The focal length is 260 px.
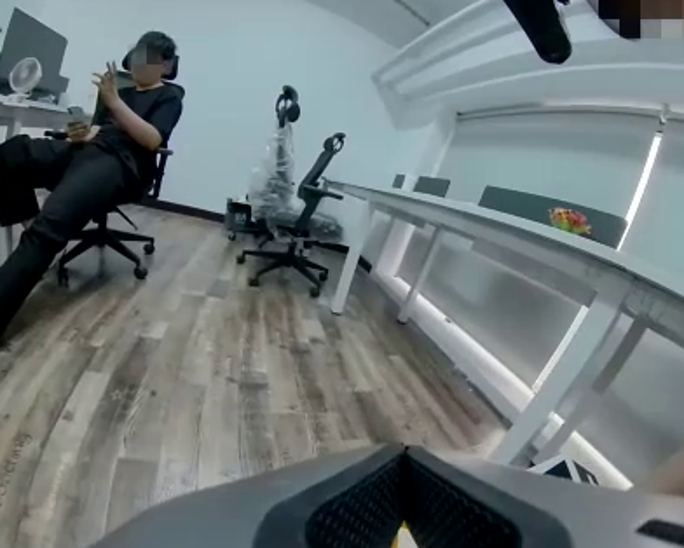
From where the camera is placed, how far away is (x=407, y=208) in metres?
1.02

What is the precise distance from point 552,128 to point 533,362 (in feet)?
4.87

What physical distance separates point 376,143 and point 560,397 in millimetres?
3026

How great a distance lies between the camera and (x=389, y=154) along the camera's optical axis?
2926mm

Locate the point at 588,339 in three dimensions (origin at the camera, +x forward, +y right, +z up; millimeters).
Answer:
(334, 439, -105)

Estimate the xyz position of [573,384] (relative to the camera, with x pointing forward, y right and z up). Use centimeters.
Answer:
(34.1, 42.5, -19.8)

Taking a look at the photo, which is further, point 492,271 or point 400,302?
point 400,302

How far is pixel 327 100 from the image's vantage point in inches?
103.29

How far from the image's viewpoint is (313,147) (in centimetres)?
274.0

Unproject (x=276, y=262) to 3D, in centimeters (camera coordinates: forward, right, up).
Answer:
(174.5, -42.2, 7.7)

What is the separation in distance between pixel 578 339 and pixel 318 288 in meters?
1.47

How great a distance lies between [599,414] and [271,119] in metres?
3.40

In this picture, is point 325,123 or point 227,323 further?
point 325,123

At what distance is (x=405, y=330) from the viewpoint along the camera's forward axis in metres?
1.64

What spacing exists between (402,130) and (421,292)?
1882mm

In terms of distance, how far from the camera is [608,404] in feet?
2.24

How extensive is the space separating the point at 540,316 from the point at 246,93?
3.12m

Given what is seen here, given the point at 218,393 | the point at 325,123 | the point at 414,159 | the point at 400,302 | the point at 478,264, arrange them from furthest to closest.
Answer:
the point at 325,123
the point at 414,159
the point at 400,302
the point at 478,264
the point at 218,393

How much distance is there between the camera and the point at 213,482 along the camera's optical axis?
479 millimetres

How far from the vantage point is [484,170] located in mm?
1779

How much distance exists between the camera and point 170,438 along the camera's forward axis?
55.0cm

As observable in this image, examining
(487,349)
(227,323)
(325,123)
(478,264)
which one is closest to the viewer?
(227,323)

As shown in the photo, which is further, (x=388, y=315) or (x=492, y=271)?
(x=388, y=315)
